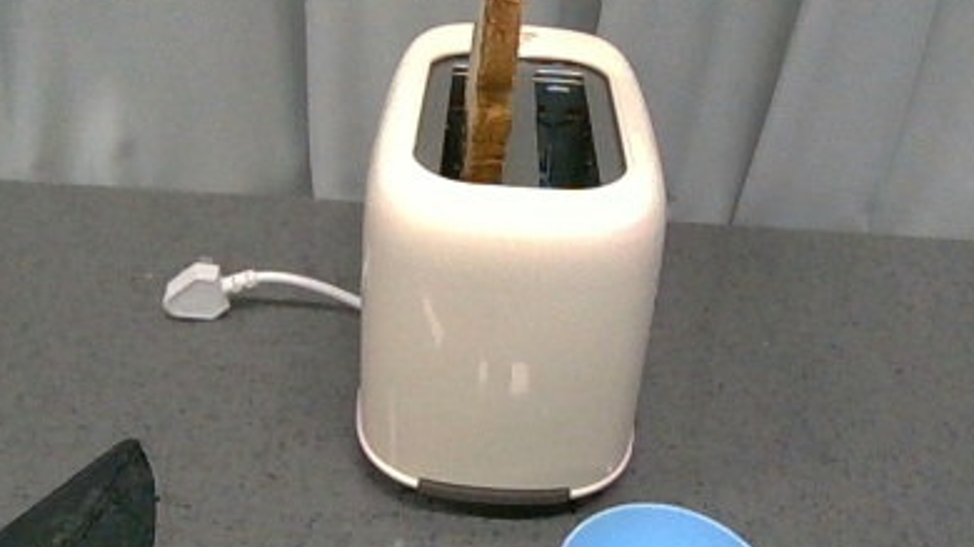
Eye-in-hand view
**Question:** Tell me how wide the toaster is.
A: 26.6 cm B: 12.6 cm C: 5.9 cm D: 2.8 cm
**Answer:** B

**Question:** What's the distance from my viewpoint to the toaster?
A: 62.6 cm B: 41.0 cm
**Answer:** B

